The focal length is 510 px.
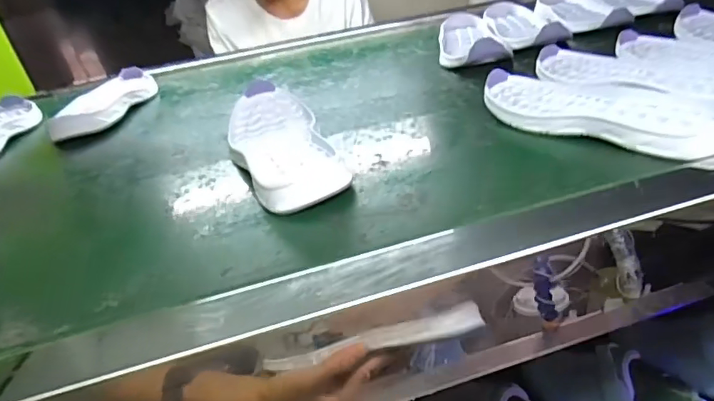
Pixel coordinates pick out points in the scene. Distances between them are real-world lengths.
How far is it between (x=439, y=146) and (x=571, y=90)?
0.152m

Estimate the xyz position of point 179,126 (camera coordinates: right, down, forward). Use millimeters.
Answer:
(-204, -85, 629)

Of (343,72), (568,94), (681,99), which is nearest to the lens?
(681,99)

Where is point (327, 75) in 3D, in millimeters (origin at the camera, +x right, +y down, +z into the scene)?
(-36, -169, 709)

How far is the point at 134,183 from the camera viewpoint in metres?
0.495

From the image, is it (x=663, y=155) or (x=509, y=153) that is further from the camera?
(x=509, y=153)

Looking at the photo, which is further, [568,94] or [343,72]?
[343,72]

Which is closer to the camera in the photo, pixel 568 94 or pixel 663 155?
pixel 663 155

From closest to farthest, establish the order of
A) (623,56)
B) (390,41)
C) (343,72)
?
(623,56)
(343,72)
(390,41)

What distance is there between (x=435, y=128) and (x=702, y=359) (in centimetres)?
43.0

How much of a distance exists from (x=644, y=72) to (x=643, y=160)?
18.1cm

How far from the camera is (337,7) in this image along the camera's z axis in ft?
4.614

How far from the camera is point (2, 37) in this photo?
103.1cm

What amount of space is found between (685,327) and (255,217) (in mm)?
529

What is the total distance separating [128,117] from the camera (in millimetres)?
693

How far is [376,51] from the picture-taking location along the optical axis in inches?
30.72

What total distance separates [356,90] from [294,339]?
0.335 m

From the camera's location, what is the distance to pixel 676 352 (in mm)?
588

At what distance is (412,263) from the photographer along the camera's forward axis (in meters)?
0.290

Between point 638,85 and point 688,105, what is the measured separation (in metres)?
0.071

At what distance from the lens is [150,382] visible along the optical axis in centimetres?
51.8

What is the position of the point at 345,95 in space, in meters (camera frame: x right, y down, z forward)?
(-0.011, -0.125, 0.624)

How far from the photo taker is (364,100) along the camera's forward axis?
593 mm
